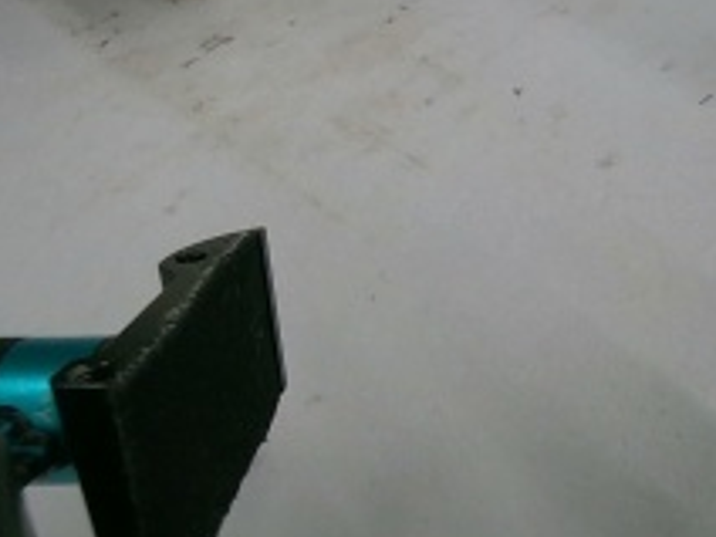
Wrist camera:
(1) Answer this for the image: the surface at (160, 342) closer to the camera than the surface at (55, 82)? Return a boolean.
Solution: True
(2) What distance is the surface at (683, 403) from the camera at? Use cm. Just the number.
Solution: 11.5
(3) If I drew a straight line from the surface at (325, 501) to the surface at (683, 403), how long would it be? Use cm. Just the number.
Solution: 6.1
